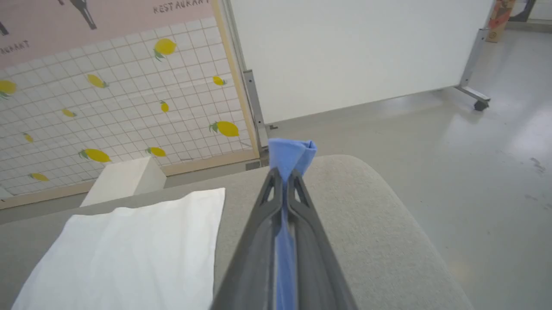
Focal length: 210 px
The distance from the plain white panel near (x=345, y=52) to the spot at pixel (x=498, y=171) is 78 cm.
The distance from the spot at pixel (x=168, y=37) to the spot at pixel (x=128, y=141) is 48 cm.
The distance from the spot at pixel (x=354, y=60) to the spot at pixel (x=453, y=226) is 76 cm.
The distance from the spot at pixel (x=217, y=15) to the spot at pixel (x=281, y=54) is 32 cm.
